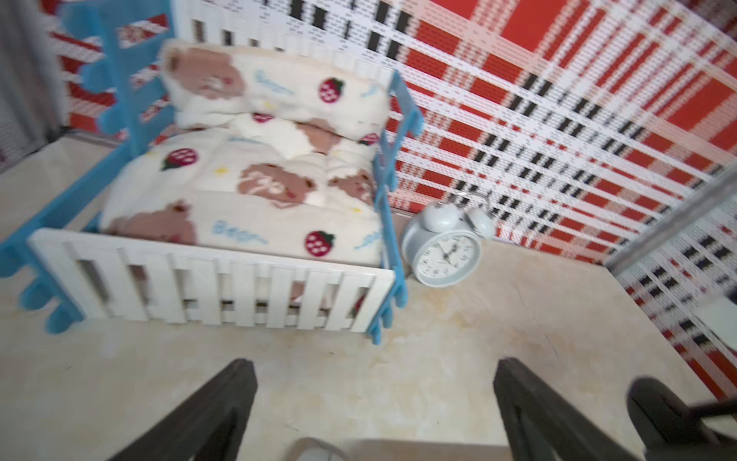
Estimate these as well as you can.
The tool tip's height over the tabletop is 19.7 cm.
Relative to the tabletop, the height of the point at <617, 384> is 0.0 cm.
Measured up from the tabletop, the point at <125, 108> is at 13.4 cm.
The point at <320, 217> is 9.8 cm above the tabletop.
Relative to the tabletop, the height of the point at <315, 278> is 9.6 cm.
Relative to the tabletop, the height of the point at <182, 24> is 18.3 cm.
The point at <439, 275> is 2.6 cm above the tabletop.
